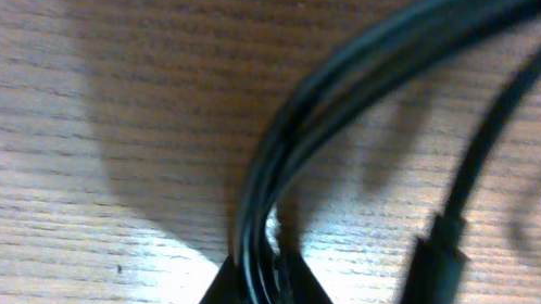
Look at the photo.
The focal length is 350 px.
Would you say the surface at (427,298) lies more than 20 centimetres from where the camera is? no
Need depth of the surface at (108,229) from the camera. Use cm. around 8.8 centimetres
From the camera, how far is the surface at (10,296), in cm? around 9.6 centimetres
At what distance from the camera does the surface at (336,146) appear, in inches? around 3.2 inches
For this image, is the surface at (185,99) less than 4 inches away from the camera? yes
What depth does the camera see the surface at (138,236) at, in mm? around 89 millimetres
